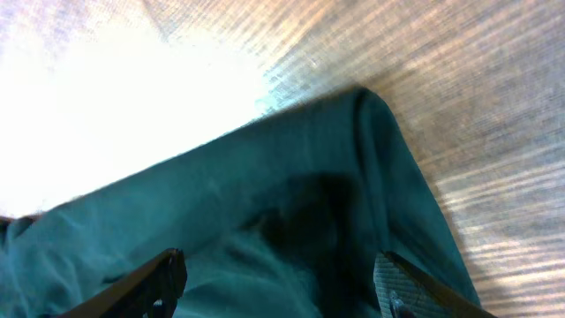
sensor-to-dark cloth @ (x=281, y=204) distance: 14.3 cm
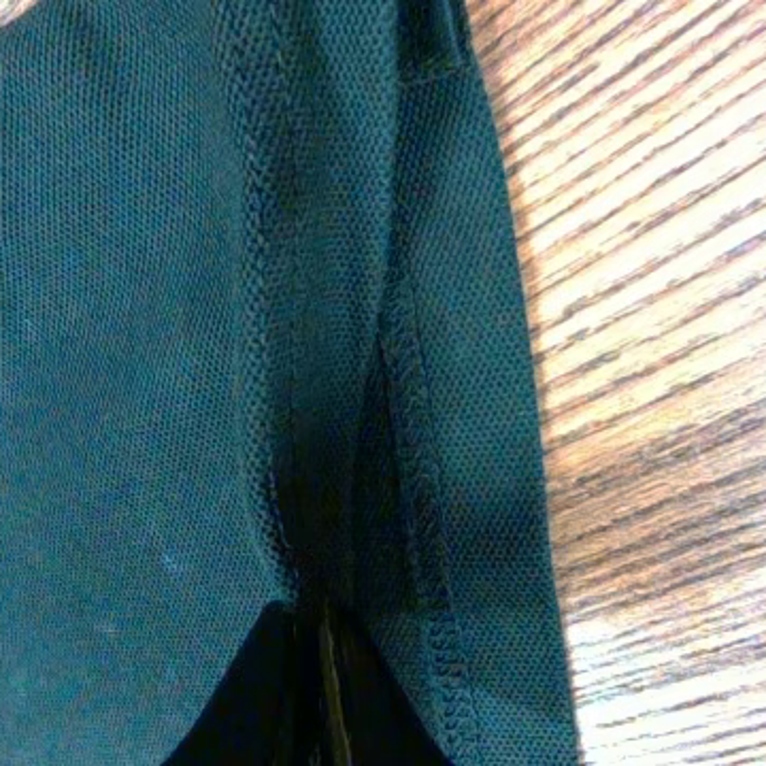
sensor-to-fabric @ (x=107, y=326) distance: 11.2 cm
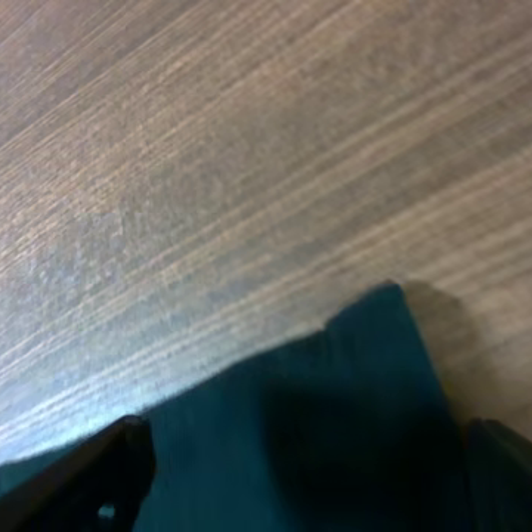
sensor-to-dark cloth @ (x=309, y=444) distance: 11.5 cm
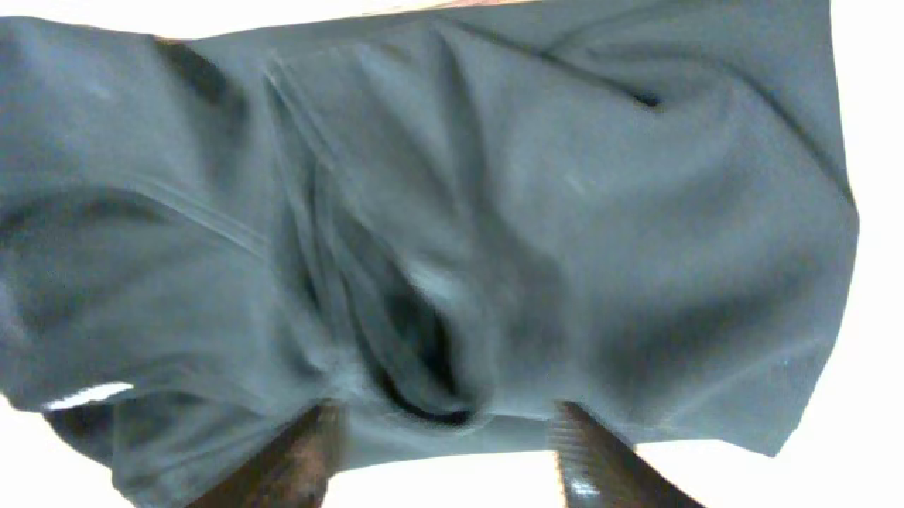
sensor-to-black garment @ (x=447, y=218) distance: 20.0 cm
